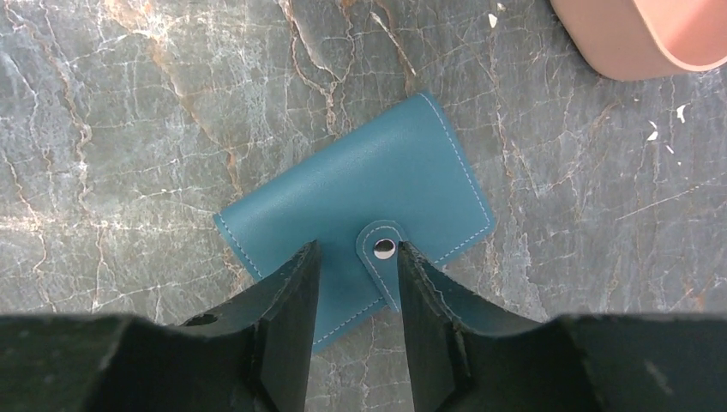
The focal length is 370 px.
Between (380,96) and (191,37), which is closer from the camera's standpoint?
(191,37)

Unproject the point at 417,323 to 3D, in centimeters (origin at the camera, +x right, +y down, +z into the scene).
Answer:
(1.5, 3.0, 9.7)

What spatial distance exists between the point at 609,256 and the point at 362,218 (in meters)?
0.17

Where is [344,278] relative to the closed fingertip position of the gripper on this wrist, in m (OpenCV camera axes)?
(-0.006, 0.013, 0.007)

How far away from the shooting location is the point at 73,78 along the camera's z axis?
0.443 feet

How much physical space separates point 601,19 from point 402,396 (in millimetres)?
207

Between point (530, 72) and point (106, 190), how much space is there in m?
0.20

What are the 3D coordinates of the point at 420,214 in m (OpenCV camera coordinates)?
(0.025, 0.003, 0.161)

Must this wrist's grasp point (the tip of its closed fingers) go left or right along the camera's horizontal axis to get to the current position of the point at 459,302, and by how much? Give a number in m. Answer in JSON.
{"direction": "right", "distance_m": 0.024}

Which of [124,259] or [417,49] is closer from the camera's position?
[124,259]

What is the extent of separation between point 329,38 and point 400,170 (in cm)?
6.5

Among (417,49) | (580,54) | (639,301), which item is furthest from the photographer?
(639,301)

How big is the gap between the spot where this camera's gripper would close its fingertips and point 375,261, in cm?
1.1

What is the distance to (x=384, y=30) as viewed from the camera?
16.5cm

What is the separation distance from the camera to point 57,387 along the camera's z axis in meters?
0.03

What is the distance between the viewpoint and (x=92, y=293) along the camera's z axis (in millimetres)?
148

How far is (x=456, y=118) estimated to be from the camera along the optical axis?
0.597ft

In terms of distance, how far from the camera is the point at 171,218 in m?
0.15

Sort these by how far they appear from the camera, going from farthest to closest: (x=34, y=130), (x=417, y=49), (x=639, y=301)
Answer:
1. (x=639, y=301)
2. (x=417, y=49)
3. (x=34, y=130)

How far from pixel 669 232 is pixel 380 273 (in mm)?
210

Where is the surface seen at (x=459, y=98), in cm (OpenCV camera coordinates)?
(4.8, -5.3, 18.1)

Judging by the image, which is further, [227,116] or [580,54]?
[580,54]

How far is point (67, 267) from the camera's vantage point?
5.66 inches

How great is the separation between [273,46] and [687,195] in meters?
0.27

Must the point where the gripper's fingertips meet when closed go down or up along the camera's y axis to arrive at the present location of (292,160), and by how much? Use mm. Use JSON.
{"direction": "up", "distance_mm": 37}

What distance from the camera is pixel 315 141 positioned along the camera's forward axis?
0.538 feet

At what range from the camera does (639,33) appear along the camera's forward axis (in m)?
0.16
